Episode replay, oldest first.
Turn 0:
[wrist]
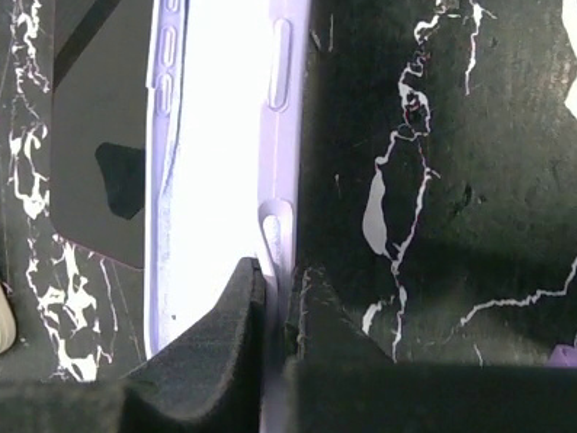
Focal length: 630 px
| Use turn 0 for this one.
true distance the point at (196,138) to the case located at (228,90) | 2.0cm |
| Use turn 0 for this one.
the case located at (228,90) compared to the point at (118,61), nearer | The case located at (228,90) |
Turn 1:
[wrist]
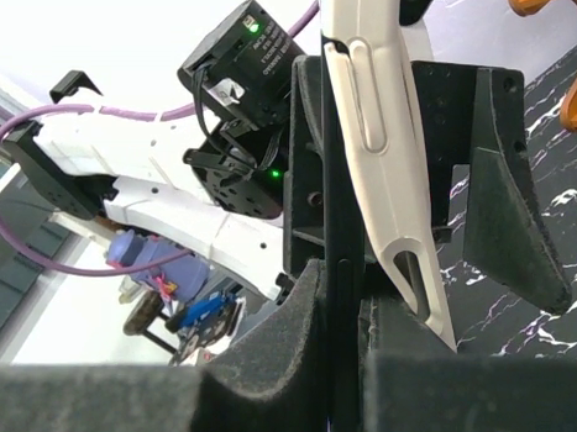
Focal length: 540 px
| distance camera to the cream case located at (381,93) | 10.5cm |
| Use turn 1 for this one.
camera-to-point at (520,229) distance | 22.4cm |
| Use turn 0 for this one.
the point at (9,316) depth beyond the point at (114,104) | 6.4cm |
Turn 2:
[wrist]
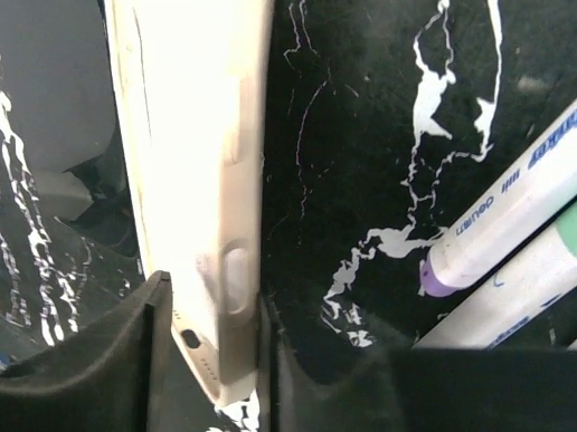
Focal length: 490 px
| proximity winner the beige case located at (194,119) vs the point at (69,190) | The beige case located at (194,119) |
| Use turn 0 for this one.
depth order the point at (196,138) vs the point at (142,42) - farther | The point at (142,42) |
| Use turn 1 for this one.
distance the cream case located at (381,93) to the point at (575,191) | 48.3cm |
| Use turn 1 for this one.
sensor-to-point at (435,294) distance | 12.0cm |
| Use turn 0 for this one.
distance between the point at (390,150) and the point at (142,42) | 11.0cm |
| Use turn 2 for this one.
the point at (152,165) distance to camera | 14.0cm |
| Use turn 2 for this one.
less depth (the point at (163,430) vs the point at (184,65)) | The point at (184,65) |
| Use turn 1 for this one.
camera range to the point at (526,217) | 22.1cm |
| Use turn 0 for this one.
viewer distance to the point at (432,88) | 18.4cm |
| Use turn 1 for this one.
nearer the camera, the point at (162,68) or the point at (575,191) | The point at (575,191) |
